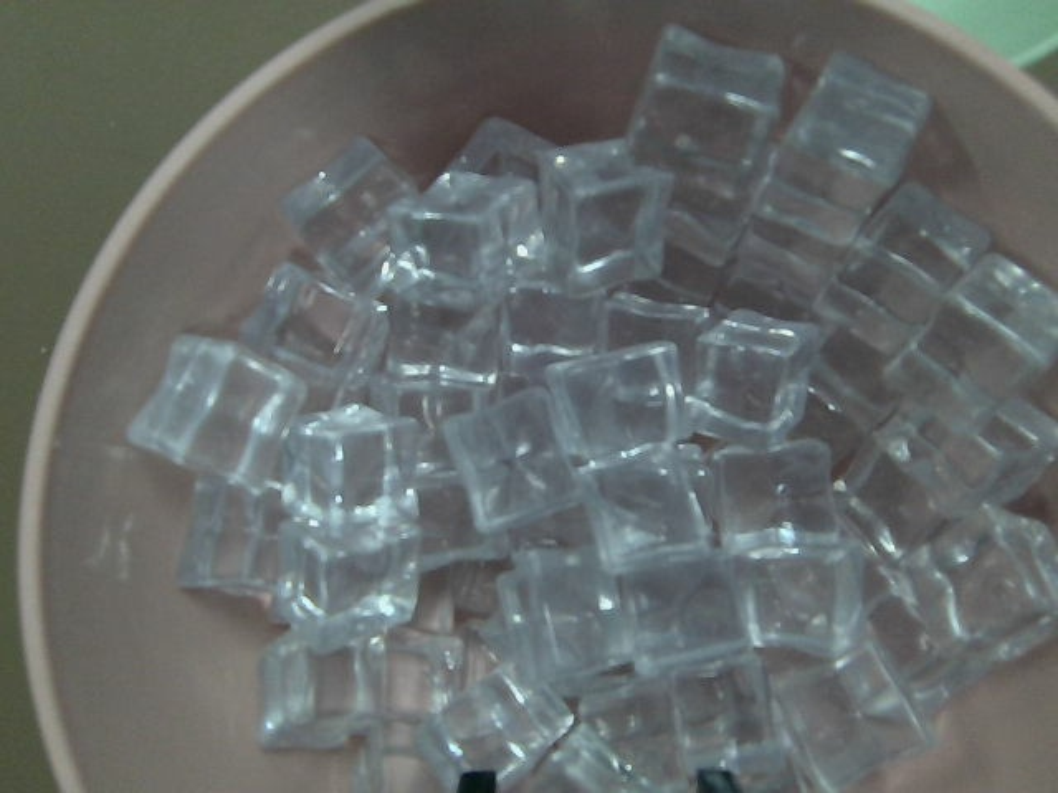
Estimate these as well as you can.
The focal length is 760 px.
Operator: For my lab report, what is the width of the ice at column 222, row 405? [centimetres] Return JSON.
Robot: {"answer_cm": 2.6}
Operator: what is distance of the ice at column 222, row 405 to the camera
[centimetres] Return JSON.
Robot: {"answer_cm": 15.7}
